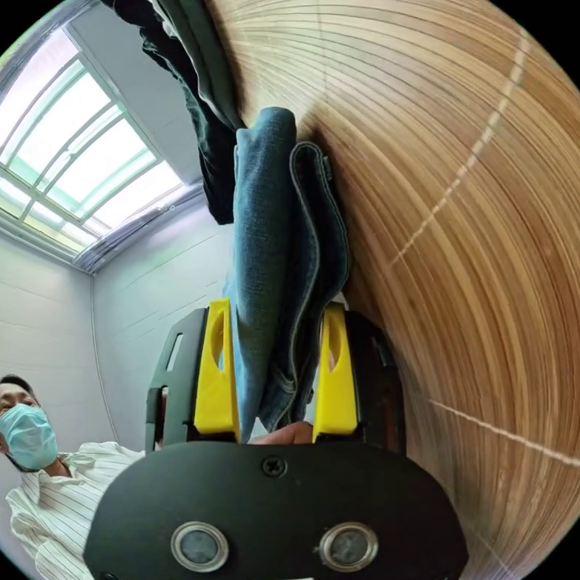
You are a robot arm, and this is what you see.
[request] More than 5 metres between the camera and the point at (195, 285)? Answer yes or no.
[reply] no
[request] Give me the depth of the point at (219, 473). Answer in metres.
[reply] 0.04 metres
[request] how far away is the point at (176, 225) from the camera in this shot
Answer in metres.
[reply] 2.39 metres
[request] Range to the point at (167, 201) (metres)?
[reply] 2.25 metres
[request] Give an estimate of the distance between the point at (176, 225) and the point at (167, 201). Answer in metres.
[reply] 0.34 metres
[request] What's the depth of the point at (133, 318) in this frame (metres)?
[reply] 2.09 metres
